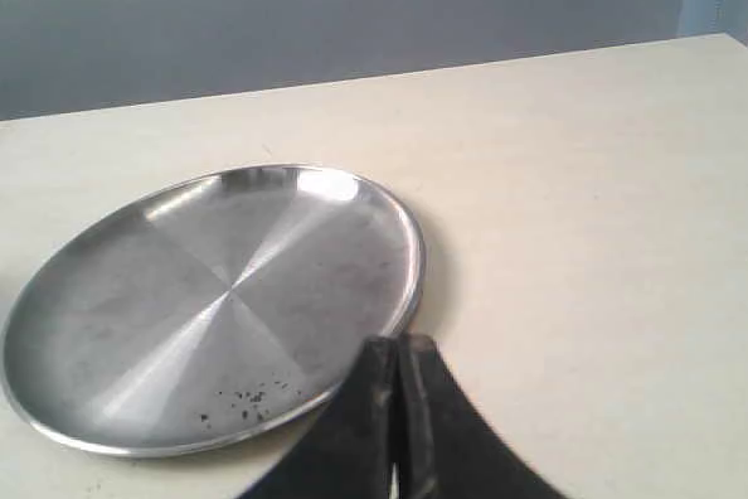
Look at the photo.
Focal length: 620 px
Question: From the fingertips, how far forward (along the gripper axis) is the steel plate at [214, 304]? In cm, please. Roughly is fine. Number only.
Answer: 25

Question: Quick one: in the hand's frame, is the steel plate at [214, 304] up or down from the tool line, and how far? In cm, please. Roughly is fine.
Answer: down 12

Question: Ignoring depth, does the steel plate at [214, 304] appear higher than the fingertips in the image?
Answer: yes

